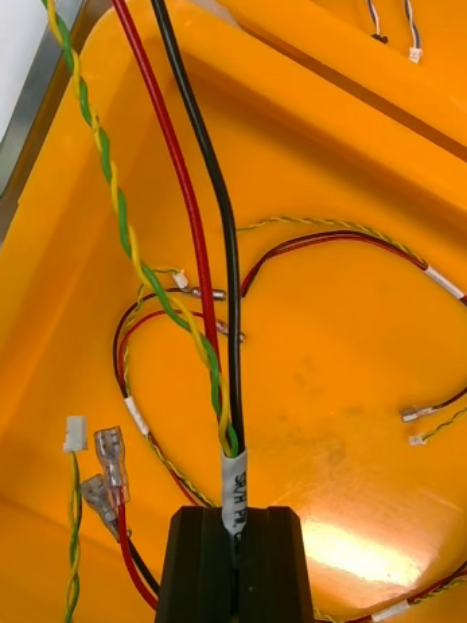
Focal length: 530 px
What's the range from the camera to pixel (455,402), in centimeters? 28.4 centimetres
Along the viewing direction, how far away is pixel (35,315), in centimeters? 24.7 centimetres
Range to pixel (439,520), in centimeters? 31.0 centimetres
How far from the camera would you say pixel (347,357) is, in centimeters? 28.0 centimetres
